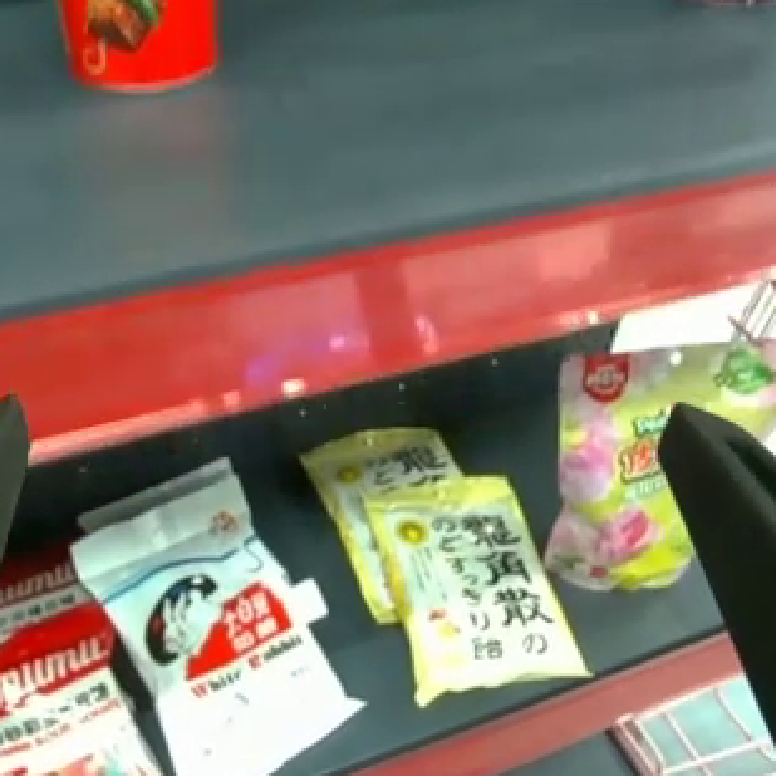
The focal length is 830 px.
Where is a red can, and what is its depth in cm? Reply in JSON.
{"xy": [141, 41], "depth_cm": 34.0}
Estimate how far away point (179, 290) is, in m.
0.249
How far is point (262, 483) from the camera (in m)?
0.737
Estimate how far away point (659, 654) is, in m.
0.635
